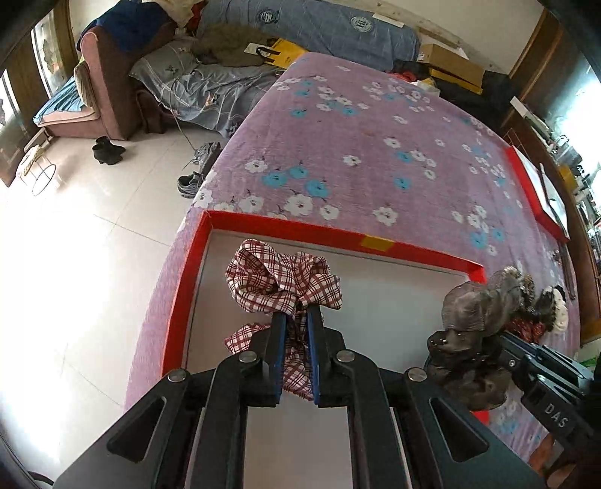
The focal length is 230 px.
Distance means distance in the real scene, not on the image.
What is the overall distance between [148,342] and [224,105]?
1147 mm

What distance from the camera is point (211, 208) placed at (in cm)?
18.6

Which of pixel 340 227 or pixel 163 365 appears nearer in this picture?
pixel 163 365

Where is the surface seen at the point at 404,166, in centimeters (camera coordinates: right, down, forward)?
(13.5, -10.9, 26.0)

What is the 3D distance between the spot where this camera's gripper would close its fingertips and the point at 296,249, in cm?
5.6

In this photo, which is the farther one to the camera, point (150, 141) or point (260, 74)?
point (150, 141)

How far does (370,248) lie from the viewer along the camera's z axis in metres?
0.176

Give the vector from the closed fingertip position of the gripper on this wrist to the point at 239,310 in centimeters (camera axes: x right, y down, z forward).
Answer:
(-4.0, 0.5, 1.8)

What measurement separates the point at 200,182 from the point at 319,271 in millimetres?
1074

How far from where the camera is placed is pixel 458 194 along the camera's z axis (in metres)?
0.263

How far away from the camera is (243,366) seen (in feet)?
0.231

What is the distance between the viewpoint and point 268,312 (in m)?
0.109

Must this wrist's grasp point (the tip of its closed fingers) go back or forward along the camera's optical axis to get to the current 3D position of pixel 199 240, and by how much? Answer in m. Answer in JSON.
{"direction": "forward", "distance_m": 0.020}

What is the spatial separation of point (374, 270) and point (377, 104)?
1.018ft

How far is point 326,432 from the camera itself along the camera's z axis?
123mm

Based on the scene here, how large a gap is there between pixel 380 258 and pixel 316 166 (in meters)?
0.116

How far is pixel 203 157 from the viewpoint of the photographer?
108.6 cm

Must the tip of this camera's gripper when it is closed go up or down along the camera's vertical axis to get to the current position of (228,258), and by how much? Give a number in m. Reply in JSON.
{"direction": "up", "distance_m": 0.030}

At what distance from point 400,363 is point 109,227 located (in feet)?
4.448

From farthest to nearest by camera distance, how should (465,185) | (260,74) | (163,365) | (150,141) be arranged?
(150,141) > (260,74) > (465,185) > (163,365)

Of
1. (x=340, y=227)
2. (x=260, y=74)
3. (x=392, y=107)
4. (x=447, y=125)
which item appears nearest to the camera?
(x=340, y=227)

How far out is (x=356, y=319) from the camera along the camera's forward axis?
0.161m

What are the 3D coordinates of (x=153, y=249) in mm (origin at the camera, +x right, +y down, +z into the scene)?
(-680, -9, 924)

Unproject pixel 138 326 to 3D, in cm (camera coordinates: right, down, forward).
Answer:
(-69.1, 32.2, 77.8)

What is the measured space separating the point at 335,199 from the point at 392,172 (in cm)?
9.6

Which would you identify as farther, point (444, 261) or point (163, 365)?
point (444, 261)

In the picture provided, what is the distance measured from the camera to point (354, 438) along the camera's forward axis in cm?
4.4
